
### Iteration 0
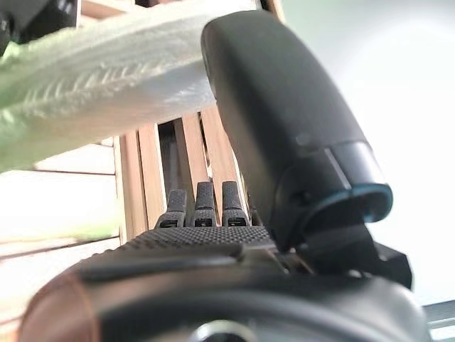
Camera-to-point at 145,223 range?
~50.6 cm

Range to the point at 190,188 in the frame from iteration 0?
~50.6 cm


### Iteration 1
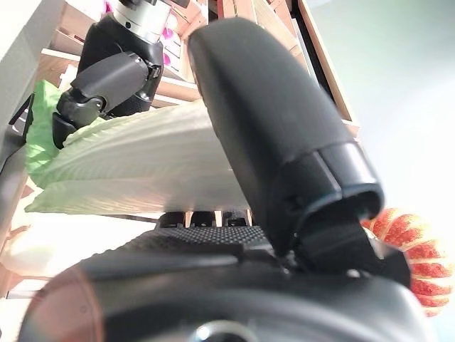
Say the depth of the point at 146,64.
~23.1 cm

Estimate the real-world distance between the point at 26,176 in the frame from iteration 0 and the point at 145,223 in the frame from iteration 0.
~24.2 cm


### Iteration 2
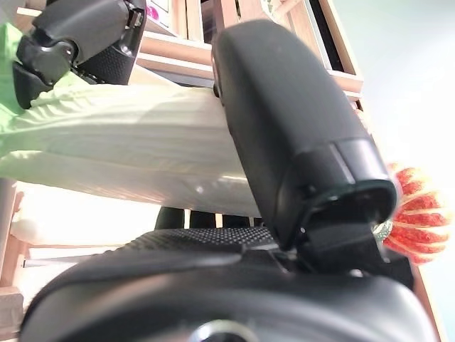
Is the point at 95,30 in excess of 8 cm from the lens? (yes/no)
Yes


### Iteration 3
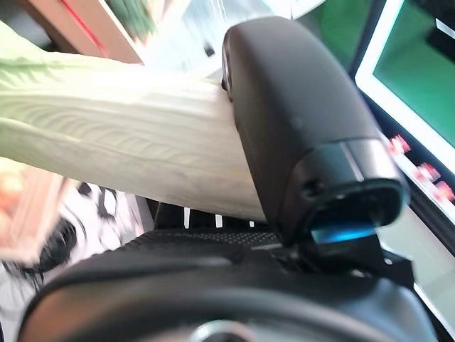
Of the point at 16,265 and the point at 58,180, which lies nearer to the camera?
The point at 58,180

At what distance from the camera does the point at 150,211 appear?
~171.2 cm

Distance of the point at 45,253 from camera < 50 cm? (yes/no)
No


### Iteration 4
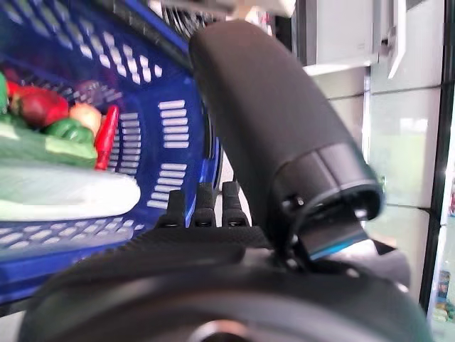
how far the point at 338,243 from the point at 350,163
~1.9 cm

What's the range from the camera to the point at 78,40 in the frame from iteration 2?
~15.5 cm

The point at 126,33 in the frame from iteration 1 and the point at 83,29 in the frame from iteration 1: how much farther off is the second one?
~24.4 cm

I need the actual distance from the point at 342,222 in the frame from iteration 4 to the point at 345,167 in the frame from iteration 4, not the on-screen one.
~1.5 cm

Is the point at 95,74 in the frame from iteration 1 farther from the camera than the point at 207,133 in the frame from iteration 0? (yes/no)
No

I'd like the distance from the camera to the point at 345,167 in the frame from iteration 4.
~4.8 cm

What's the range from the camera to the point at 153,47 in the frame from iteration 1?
~23.5 cm

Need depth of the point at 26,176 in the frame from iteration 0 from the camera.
~40.2 cm

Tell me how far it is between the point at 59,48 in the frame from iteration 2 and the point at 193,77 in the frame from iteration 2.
~43.7 cm

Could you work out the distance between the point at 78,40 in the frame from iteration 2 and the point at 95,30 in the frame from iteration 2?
~1.7 cm

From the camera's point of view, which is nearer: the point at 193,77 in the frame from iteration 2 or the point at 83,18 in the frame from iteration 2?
The point at 83,18 in the frame from iteration 2

